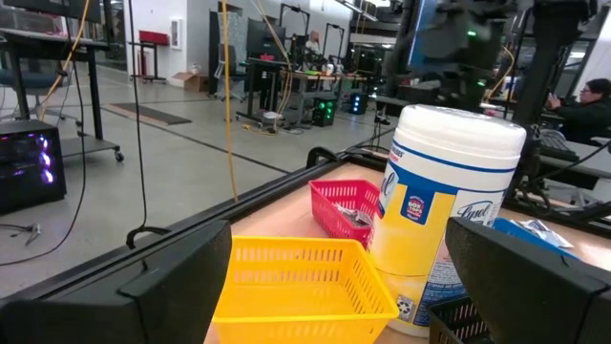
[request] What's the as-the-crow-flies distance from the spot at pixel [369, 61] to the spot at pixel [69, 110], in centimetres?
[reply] ~368.5 cm
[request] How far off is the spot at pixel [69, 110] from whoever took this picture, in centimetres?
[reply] Somewhere near 302.9 cm.
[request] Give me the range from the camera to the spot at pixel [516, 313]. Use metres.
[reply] I'd say 0.075 m.
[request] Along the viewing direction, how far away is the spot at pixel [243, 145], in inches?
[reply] Looks like 113.6 in.
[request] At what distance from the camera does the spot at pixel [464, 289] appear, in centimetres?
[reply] Close to 28.7 cm.
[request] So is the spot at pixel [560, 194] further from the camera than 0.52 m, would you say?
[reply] Yes.
